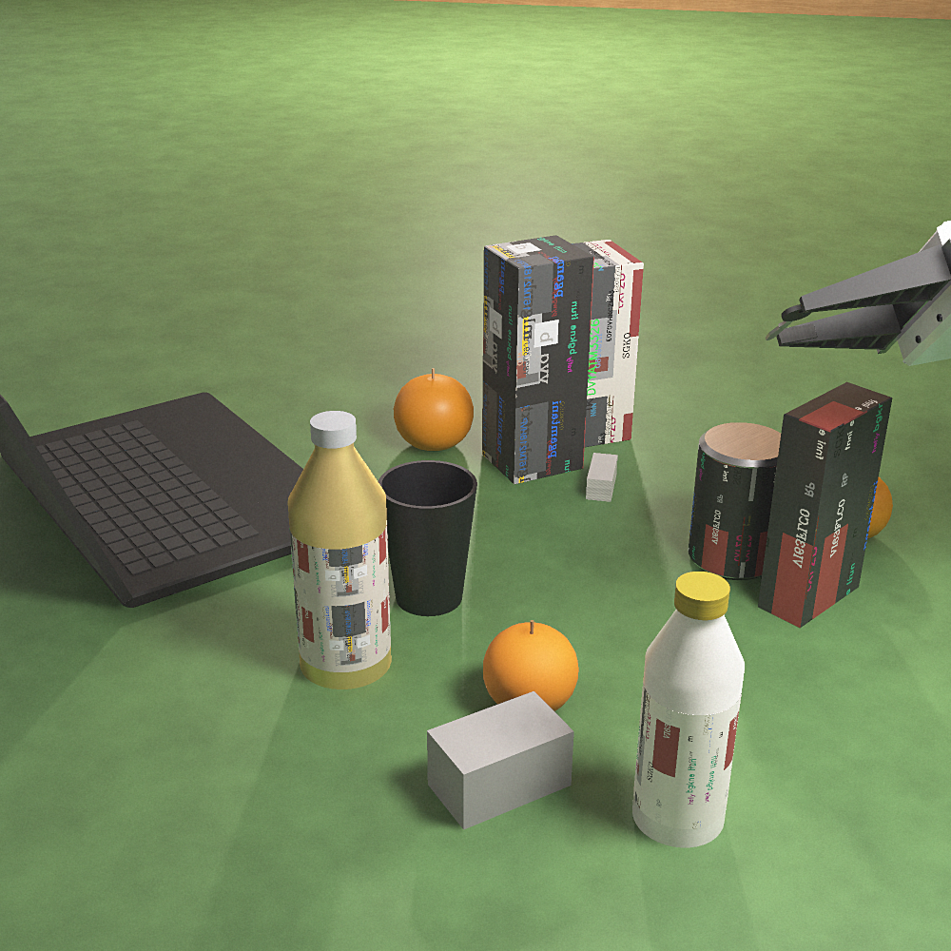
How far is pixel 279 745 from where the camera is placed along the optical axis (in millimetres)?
849

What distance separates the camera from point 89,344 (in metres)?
1.454

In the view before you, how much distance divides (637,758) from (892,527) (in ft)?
1.458

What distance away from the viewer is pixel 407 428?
119.4cm

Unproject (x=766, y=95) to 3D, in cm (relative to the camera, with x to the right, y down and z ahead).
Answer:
(61.1, -79.6, 266.0)

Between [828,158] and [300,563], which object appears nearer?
[300,563]

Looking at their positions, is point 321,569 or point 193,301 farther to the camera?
point 193,301

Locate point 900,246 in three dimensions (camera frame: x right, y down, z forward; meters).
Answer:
(0.597, -0.321, 1.783)

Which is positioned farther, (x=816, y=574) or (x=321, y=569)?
(x=816, y=574)

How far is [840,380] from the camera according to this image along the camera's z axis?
1377 millimetres

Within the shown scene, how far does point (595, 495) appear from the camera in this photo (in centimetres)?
114.1

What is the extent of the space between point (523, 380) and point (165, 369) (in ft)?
1.546

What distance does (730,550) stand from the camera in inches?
39.83

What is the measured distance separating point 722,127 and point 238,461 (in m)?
1.546

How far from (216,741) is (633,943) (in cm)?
31.1

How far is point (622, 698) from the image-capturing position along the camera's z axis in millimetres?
894

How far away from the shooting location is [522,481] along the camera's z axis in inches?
46.04

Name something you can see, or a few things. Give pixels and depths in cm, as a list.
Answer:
- cup (429, 533): 93.6 cm
- can (733, 499): 99.1 cm
